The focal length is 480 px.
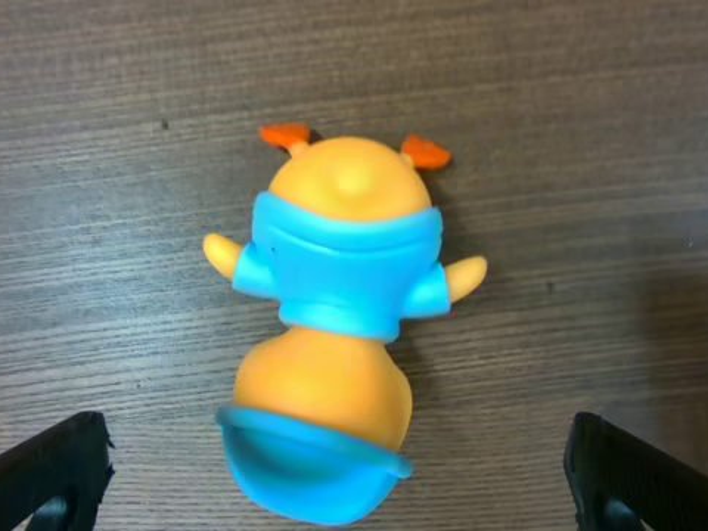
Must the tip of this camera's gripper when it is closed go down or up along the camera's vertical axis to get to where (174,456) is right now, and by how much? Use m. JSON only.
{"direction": "down", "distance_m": 0.030}

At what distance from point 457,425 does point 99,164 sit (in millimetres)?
154

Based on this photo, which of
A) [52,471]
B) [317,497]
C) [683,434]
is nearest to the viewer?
[52,471]

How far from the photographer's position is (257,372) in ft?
0.404

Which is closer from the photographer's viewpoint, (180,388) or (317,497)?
(317,497)

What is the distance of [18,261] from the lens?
16.5 centimetres

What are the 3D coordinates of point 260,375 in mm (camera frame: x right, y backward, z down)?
(-24, -122, 28)

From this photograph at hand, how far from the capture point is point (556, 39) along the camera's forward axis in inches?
6.71

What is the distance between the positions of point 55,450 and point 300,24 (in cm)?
15.4

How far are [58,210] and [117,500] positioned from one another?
0.102 m

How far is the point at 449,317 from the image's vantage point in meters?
0.161

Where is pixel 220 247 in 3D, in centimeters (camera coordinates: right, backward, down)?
(-3.8, -13.5, -0.5)

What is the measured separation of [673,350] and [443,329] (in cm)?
7.6

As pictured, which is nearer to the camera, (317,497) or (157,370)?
(317,497)

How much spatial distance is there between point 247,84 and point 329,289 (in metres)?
0.091

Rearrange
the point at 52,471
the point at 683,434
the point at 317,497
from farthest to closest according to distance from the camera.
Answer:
the point at 683,434 → the point at 317,497 → the point at 52,471

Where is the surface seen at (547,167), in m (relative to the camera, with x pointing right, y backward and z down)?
(0.066, -0.166, -0.034)

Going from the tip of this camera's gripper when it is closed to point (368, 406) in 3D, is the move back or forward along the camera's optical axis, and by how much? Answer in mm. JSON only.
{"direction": "forward", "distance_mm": 25}

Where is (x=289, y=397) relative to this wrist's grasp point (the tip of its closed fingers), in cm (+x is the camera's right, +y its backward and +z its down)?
(-1.2, -2.1, -0.2)

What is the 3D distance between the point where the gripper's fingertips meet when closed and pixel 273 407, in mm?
26

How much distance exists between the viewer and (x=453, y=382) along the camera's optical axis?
0.522 ft

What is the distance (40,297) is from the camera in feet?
0.536

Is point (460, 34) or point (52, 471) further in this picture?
point (460, 34)

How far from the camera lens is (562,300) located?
161 mm

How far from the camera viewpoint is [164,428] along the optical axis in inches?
6.24

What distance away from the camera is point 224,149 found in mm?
168
